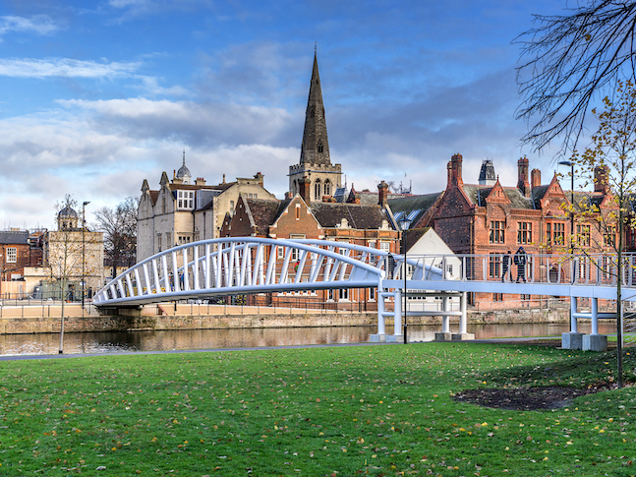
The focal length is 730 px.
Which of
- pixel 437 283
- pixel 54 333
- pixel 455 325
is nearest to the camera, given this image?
pixel 437 283

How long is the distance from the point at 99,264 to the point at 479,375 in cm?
6460

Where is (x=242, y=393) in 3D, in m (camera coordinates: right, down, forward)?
(-1.46, 3.01, 14.23)

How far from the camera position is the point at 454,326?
2227 inches

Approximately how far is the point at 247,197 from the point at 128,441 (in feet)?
183

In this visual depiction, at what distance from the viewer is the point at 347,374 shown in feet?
56.3

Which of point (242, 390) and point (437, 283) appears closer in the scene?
point (242, 390)

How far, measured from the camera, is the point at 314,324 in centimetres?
5305

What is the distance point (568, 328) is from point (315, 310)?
18.8 meters

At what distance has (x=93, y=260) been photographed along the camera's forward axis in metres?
75.0

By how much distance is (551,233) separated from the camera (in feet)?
210

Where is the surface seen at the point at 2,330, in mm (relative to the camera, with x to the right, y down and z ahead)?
(-18957, 5556, 44525)

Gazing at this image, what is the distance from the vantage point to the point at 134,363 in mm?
20446

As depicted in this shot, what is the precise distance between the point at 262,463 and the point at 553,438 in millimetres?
3940

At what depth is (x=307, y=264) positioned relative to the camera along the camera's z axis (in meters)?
63.3

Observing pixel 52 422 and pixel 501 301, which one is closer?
pixel 52 422

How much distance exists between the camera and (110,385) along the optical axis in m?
15.5

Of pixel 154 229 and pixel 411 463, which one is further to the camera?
pixel 154 229

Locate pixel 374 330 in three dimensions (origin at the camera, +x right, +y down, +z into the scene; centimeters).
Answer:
(397, 655, 5192)

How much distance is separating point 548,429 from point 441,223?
54.9 metres

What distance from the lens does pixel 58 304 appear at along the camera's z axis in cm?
5466

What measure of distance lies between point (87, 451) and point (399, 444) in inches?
161

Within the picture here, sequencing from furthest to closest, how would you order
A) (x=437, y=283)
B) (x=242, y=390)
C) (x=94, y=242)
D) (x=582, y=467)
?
(x=94, y=242) > (x=437, y=283) > (x=242, y=390) > (x=582, y=467)
